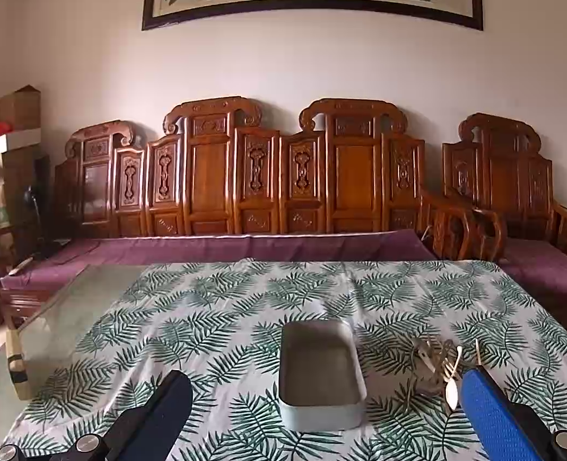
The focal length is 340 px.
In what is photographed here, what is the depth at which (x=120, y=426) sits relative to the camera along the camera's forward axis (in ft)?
0.247

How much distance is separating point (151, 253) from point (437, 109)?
1543 millimetres

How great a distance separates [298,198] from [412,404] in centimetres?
125.1

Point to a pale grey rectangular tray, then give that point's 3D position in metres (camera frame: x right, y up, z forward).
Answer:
(322, 373), at (0.061, -0.235, 0.514)

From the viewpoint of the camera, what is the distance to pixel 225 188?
5.357ft

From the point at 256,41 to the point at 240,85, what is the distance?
9.71 inches

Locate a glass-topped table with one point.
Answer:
(51, 332)

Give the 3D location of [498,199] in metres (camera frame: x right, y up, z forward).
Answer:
(1.110, 0.198, 1.487)

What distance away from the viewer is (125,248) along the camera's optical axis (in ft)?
4.942

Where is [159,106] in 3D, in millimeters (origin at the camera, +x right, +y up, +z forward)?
(-679, 678, 1645)

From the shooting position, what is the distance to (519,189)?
1466 mm

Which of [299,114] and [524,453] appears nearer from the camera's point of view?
[524,453]

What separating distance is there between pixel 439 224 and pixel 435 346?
830 mm

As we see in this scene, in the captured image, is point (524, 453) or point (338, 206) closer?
point (524, 453)

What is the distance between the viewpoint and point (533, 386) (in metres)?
0.411

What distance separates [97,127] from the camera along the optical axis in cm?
166.6

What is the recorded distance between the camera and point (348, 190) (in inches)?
62.05

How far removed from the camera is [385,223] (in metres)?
1.570

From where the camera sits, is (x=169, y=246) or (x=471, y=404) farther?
(x=169, y=246)
